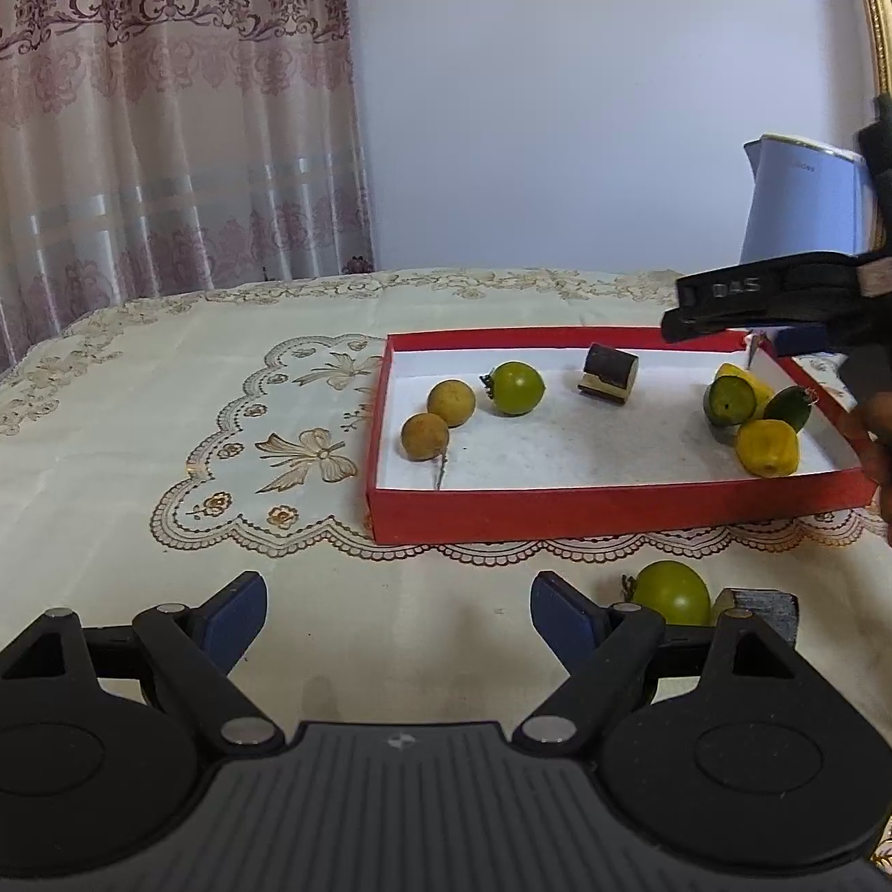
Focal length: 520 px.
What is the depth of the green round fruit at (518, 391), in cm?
32.7
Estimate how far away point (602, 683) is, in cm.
7.0
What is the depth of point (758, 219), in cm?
41.2
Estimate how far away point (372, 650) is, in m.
0.195
